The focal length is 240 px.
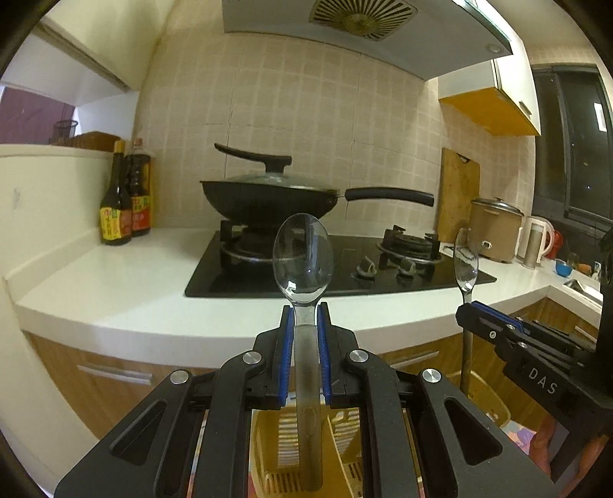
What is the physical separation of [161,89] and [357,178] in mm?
832

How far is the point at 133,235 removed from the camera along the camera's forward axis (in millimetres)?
560

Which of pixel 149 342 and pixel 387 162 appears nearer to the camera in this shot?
pixel 149 342

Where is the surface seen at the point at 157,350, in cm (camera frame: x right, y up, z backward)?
(-17.9, -11.6, -22.5)

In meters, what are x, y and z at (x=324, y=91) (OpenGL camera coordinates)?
(0.068, 0.606, -0.727)

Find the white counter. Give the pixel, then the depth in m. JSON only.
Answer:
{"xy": [115, 284], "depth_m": 0.299}

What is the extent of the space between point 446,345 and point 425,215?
0.756 metres

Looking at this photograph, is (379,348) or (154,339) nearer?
(154,339)

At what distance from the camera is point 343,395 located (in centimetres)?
6.5

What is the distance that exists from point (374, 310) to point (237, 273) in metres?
0.240

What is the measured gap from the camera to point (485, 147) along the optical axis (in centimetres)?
97.7

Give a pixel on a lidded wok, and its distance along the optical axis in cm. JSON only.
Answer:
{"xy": [268, 195], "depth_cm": 40.3}

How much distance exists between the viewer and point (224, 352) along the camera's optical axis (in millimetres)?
246

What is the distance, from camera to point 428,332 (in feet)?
1.080

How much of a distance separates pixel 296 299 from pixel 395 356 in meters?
0.300

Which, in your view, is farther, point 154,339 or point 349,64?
point 349,64

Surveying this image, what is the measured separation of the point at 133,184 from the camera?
0.523 metres

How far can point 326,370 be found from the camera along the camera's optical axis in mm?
76

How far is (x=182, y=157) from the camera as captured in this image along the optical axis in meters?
0.680
